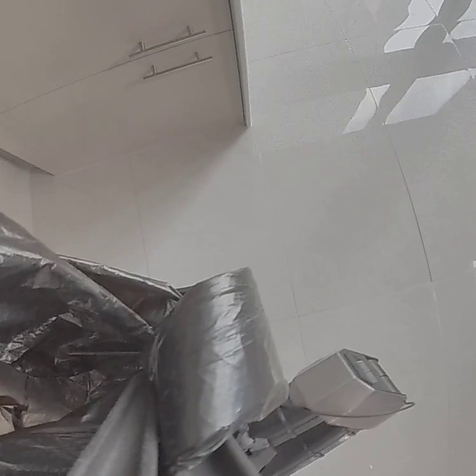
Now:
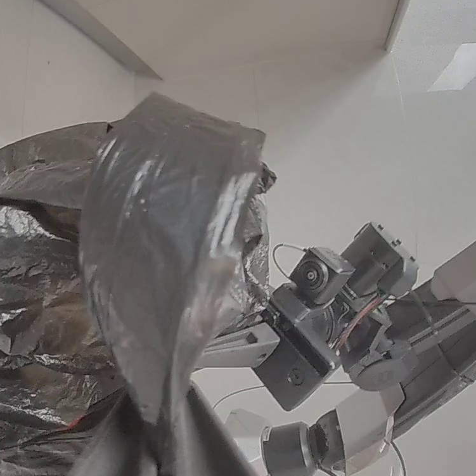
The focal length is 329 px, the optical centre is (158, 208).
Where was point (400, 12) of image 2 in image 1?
[244, 94]
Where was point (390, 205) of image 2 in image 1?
[263, 267]
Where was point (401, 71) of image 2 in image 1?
[261, 143]
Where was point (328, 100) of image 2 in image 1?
[197, 179]
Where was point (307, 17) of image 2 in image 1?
[161, 112]
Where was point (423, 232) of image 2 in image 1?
[298, 284]
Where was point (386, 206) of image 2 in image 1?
[259, 268]
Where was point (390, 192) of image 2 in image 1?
[261, 256]
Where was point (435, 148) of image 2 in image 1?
[300, 208]
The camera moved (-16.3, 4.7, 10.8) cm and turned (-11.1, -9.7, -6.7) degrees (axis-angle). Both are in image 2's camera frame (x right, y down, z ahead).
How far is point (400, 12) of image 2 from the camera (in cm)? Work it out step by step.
Same point in image 1: (244, 94)
Lens distortion: too large to triangulate
Depth ≈ 56.6 cm
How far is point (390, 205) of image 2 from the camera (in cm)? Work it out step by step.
Same point in image 1: (263, 267)
Lens distortion: too large to triangulate
Depth ≈ 72.4 cm
